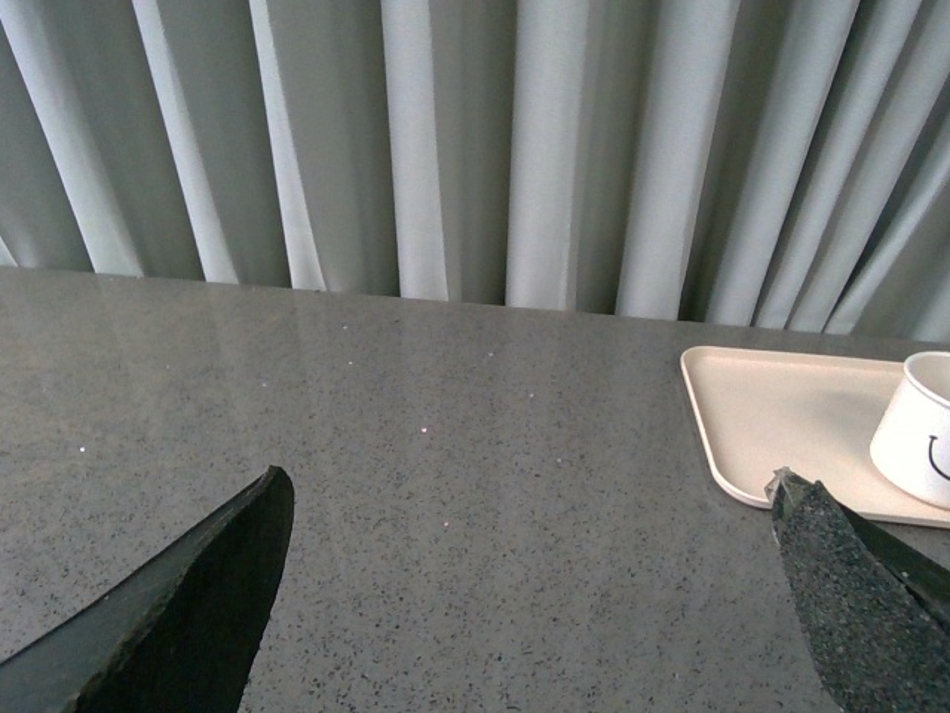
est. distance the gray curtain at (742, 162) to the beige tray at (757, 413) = 0.26 m
